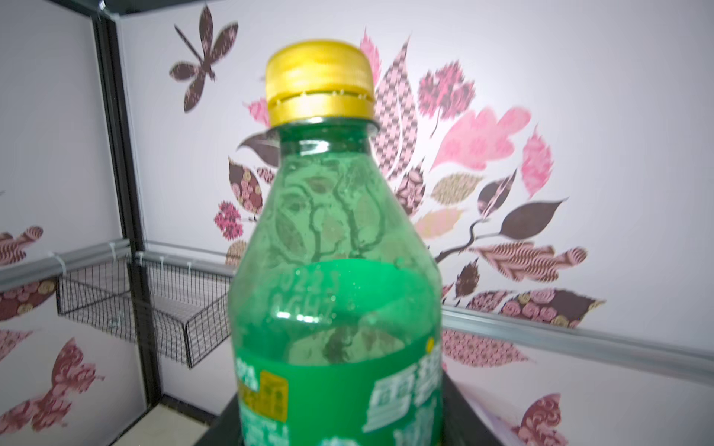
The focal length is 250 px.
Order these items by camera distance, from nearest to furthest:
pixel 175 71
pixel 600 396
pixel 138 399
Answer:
pixel 600 396
pixel 175 71
pixel 138 399

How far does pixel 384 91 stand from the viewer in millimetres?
425

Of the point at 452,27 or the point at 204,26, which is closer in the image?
the point at 452,27

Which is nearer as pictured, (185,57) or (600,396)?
(600,396)

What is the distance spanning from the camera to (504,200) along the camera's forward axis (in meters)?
0.401

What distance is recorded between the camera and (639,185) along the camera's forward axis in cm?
34.6

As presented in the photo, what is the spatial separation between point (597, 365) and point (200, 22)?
934 mm

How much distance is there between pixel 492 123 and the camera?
385 mm

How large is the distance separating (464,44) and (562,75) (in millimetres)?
139

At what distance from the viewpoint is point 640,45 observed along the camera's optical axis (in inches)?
12.66

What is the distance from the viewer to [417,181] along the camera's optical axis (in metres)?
0.437

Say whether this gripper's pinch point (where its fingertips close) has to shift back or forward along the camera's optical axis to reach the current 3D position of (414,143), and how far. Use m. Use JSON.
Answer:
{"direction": "forward", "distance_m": 0.332}

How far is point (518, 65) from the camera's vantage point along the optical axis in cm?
36.3

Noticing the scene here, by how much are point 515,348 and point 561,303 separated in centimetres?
10.9

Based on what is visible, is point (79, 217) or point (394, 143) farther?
point (79, 217)

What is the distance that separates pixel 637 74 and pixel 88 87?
0.999m

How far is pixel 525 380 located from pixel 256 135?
26.43 inches

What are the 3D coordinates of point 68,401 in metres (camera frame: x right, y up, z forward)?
(-0.647, -0.417, 0.582)

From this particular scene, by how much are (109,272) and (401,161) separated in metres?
0.741

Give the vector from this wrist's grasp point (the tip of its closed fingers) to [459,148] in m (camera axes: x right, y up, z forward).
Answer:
(0.184, 0.147, 0.312)

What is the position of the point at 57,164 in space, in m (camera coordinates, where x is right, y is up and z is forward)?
(-0.611, 0.092, 0.527)

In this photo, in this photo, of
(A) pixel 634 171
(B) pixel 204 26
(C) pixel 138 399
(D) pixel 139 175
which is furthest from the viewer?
(C) pixel 138 399

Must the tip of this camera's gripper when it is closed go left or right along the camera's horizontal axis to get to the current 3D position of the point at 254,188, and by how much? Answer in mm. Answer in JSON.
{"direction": "left", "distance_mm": 200}

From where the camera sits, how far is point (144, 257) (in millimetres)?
645

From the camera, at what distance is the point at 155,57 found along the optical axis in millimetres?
560

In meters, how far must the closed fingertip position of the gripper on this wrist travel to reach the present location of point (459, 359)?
0.496

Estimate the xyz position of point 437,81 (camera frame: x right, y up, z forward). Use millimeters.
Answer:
(145, 194, 397)
